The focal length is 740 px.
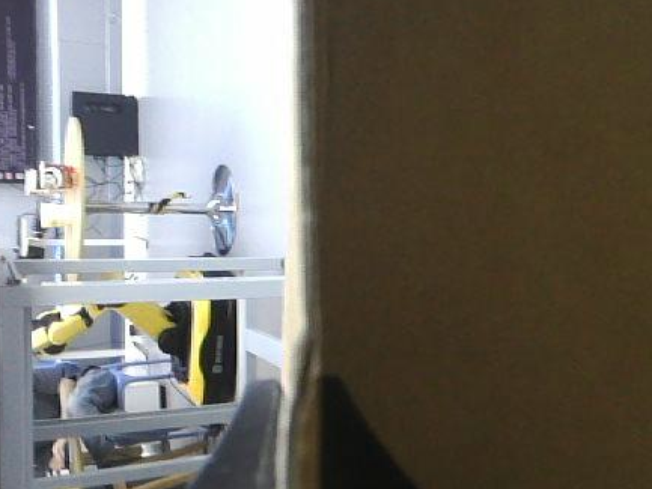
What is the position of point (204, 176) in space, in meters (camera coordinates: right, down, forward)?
(-0.475, -0.265, 2.876)

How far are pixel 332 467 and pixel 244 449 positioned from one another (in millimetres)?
12

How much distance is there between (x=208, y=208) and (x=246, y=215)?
11.94 inches

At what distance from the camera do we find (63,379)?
10.149 ft

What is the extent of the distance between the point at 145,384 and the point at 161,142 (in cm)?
113.1

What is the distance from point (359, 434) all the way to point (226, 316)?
251.7cm

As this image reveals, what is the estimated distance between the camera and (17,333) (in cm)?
133.1

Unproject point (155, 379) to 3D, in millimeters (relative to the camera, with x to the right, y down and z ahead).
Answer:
(-667, 532, 2895)

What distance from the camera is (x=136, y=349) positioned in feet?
11.103

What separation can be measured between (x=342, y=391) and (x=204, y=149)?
283.2cm

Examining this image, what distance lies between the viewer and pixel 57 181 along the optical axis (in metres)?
2.616

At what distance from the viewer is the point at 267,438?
0.313ft

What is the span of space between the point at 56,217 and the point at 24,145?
111.6 centimetres

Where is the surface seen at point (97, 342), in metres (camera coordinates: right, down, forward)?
(-1.134, 0.486, 3.649)

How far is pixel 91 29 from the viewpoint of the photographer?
374.1 cm

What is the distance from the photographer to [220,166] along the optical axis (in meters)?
2.722

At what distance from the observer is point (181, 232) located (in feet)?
10.262

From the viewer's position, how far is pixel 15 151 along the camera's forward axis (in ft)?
11.931
